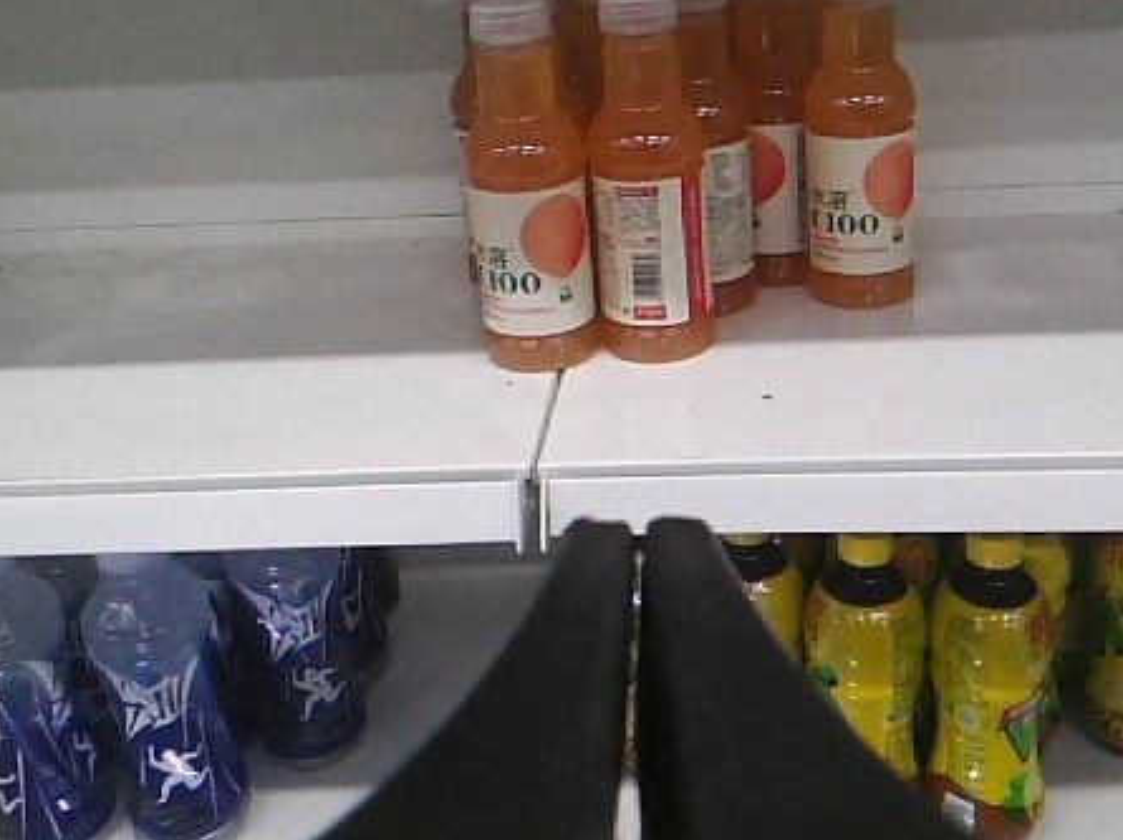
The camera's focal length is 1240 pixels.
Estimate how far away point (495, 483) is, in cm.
58.3
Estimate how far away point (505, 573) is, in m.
1.009
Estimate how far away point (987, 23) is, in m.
0.826
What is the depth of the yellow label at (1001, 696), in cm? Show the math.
Real size: about 5.3 cm
Edges: (938, 695), (1039, 697)
Size in the image = sqrt((1039 - 938)^2 + (697 - 695)^2) = 101 px
Distance from the camera = focal length * real size / size in the image = 1240 * 5.3 / 101 = 65.1 cm
